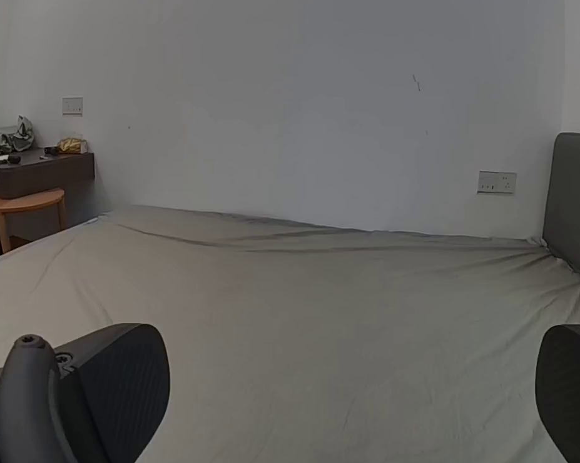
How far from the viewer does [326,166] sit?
147.2cm

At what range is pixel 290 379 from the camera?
2.204ft

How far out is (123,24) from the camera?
149.8cm

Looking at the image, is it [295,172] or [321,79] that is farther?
[295,172]

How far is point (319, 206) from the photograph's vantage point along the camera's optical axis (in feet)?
5.026

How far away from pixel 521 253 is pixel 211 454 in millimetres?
1269

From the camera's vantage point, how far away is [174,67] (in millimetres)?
1499

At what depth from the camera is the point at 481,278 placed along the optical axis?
1.039 meters

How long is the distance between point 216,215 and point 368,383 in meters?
1.146

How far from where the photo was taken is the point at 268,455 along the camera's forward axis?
1.624ft

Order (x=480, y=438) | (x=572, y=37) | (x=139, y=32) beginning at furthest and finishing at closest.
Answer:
(x=139, y=32) → (x=572, y=37) → (x=480, y=438)

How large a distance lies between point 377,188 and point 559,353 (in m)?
1.417

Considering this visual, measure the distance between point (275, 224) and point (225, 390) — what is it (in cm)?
95.9

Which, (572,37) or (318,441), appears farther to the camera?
(572,37)

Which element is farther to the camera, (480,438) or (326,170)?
(326,170)

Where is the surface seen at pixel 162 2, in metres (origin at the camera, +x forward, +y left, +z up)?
(1.418, 0.667, 1.056)

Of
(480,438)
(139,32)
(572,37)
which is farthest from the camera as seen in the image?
(139,32)

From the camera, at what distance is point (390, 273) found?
3.654 ft

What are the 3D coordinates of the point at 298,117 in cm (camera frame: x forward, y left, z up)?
(143.6, -3.0, 47.4)

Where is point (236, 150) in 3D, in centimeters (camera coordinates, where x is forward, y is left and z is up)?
(154.4, 24.1, 34.9)

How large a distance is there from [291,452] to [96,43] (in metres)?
1.983

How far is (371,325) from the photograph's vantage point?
846 millimetres

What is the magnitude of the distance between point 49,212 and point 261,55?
120.0cm
